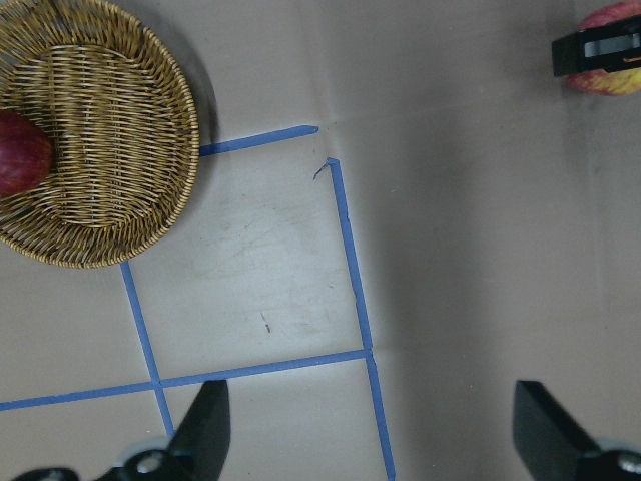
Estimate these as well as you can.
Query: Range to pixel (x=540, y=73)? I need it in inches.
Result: 16.8 in
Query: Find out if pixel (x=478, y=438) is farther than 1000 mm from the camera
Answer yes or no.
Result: no
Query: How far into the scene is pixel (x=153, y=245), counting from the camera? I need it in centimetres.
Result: 48.4 cm
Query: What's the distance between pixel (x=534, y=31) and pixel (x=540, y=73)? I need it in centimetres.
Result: 3.7 cm
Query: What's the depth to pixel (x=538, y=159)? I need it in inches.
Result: 17.5 in
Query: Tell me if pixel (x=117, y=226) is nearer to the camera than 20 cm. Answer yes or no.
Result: no
